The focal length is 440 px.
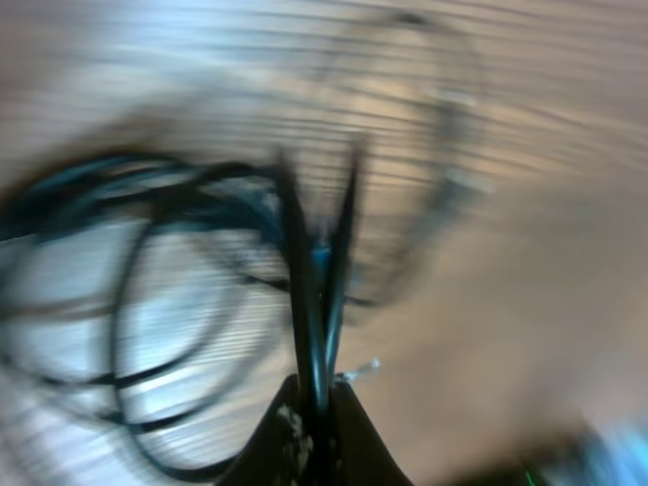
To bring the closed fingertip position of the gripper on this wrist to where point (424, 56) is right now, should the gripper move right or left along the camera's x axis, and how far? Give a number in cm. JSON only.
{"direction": "right", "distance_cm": 5.3}

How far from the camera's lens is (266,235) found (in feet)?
0.753

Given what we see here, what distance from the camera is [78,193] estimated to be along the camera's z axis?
18.3cm

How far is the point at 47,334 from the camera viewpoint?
0.203 meters

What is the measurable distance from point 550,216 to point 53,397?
343mm

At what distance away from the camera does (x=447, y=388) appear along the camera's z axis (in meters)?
0.372

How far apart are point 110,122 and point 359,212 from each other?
0.442 feet

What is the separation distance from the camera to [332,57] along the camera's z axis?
206 mm

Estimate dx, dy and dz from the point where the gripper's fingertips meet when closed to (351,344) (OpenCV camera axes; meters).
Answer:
(0.020, 0.035, 0.202)

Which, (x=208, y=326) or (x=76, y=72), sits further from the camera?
(x=208, y=326)

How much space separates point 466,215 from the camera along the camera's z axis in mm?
292

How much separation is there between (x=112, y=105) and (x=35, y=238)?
65mm

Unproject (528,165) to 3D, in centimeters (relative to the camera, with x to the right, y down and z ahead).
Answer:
(13.9, -5.3, 29.8)

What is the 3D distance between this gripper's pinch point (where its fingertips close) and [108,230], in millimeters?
143

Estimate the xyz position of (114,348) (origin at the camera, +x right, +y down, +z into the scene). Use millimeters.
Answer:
(-106, 54, 221)

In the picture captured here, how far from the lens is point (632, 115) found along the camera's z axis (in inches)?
12.80

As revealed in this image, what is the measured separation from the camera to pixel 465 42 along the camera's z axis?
234mm

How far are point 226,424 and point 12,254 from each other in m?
0.161

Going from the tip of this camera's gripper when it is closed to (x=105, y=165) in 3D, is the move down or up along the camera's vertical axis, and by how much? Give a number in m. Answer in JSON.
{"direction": "up", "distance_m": 0.066}

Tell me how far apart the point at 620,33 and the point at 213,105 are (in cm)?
26.9

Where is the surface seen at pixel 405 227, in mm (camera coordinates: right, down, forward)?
(51, -10, 272)

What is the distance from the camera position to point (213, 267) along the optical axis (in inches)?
8.88

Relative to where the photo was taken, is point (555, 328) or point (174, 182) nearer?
point (174, 182)

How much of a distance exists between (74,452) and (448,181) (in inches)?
10.41

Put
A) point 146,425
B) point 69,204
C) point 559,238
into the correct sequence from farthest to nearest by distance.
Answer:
1. point 559,238
2. point 146,425
3. point 69,204

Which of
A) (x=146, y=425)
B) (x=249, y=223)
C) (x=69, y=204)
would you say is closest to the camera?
(x=69, y=204)
